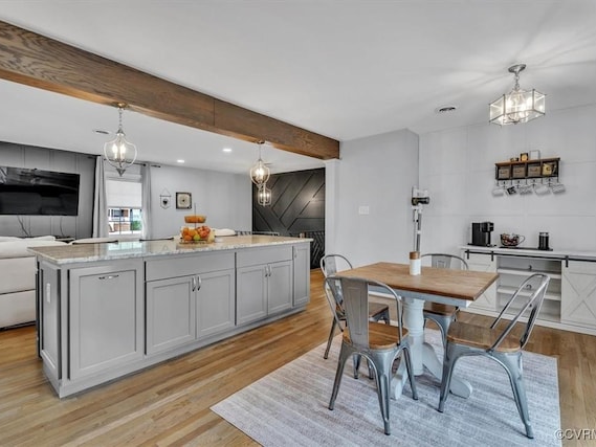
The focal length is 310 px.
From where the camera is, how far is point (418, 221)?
4714mm

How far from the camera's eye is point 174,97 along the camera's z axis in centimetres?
298

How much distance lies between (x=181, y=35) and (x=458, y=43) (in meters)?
2.02

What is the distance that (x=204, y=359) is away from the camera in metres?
2.75

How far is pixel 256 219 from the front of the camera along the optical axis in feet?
30.9

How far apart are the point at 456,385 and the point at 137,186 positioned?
7175 millimetres

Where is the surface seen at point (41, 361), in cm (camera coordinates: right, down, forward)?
(-224, 121, 265)

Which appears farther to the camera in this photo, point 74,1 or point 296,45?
point 296,45

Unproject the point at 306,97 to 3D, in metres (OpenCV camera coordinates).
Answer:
(0.08, -1.37, 3.42)

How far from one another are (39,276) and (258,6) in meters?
2.66

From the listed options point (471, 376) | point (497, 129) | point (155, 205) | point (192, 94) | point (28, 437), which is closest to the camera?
point (28, 437)

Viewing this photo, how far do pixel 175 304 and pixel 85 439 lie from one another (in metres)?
1.12

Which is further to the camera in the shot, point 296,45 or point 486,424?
point 296,45

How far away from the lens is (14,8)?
1886 millimetres

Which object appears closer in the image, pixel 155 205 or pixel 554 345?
pixel 554 345

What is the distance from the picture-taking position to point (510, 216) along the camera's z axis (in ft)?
14.0

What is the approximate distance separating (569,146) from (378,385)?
3.91m

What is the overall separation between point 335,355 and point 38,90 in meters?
3.82

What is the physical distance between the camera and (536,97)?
2651 mm

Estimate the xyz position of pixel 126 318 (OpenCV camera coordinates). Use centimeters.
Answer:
(-134, 74, 240)

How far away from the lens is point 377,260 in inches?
199

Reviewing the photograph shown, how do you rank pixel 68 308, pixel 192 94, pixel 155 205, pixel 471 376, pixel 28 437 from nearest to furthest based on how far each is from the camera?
pixel 28 437 < pixel 68 308 < pixel 471 376 < pixel 192 94 < pixel 155 205

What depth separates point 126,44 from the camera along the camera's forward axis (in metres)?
2.31
